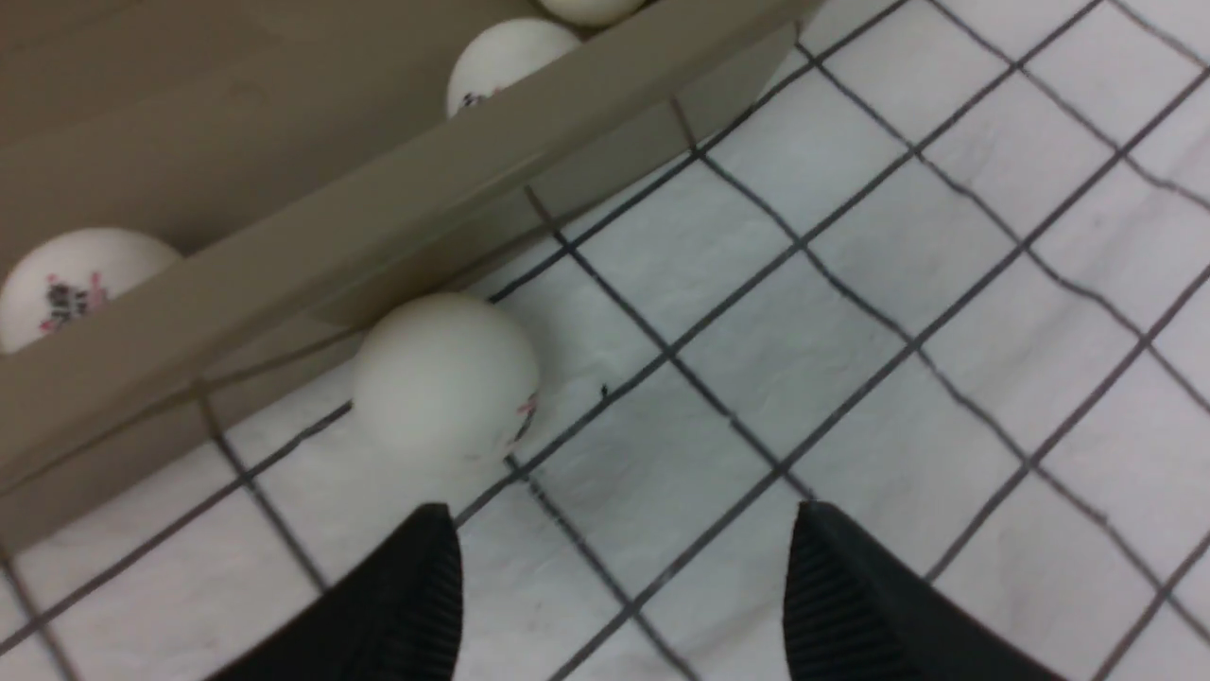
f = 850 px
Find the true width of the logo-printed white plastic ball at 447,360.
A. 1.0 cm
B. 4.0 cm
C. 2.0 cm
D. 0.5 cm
B.
